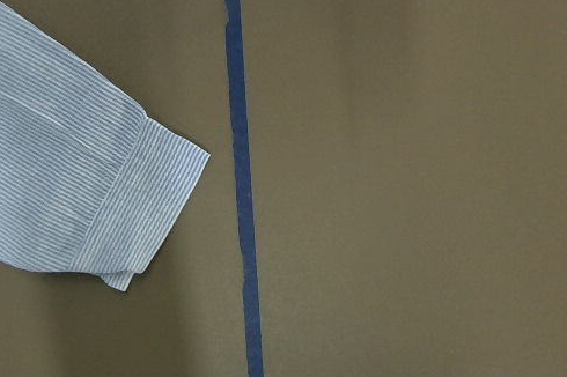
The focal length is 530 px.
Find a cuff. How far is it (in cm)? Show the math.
Location: (142, 205)
Opposite edges: (103, 279), (178, 137)
Apparent span = √((178 − 103)² + (279 − 137)²) = 161 px
True span ≈ 10.1 cm
Depth = focal length × true span / apparent span = 530 × 10.1 / 161 = 33.2 cm
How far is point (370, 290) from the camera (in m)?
0.332
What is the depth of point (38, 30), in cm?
31.1
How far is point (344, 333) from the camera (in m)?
0.336
